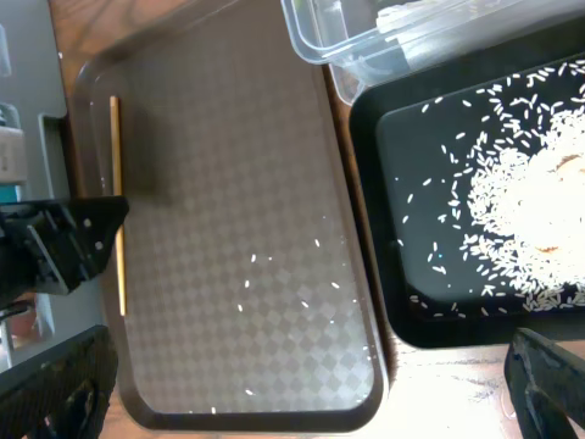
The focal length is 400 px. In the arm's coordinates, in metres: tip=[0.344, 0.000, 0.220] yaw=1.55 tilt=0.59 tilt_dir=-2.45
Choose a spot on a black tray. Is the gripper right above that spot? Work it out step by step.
Black tray: pixel (397, 138)
Going straight down, the gripper lands at: (428, 265)
Offset right in the picture ≈ -0.023 m
Offset up in the picture ≈ 0.100 m
Picture right, in the arm's axes = (cos(yaw), sin(yaw)) = (cos(1.55), sin(1.55)) = (0.021, 1.000)
Picture up, in the arm's axes = (-sin(yaw), cos(yaw)) = (-1.000, 0.021)
Move = offset right * picture right + offset up * picture up = -0.023 * (0.021, 1.000) + 0.100 * (-1.000, 0.021) = (-0.100, -0.021) m
Target = tip + move = (0.344, 0.000) + (-0.100, -0.021) = (0.244, -0.021) m
Length of the move = sqrt((-0.100)^2 + (-0.021)^2) = 0.102 m
Lined up (within 0.02 m)? 0.102 >= 0.02, so no
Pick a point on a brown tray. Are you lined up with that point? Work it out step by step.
Brown tray: pixel (234, 187)
Going straight down, the gripper lands at: (428, 265)
Offset right in the picture ≈ -0.176 m
Offset up in the picture ≈ 0.065 m
Picture right, in the arm's axes = (cos(yaw), sin(yaw)) = (cos(1.55), sin(1.55)) = (0.021, 1.000)
Picture up, in the arm's axes = (-sin(yaw), cos(yaw)) = (-1.000, 0.021)
Move = offset right * picture right + offset up * picture up = -0.176 * (0.021, 1.000) + 0.065 * (-1.000, 0.021) = (-0.069, -0.175) m
Target = tip + move = (0.344, 0.000) + (-0.069, -0.175) = (0.275, -0.175) m
Length of the move = sqrt((-0.069)^2 + (-0.175)^2) = 0.188 m
Lined up (within 0.02 m)? 0.188 >= 0.02, so no
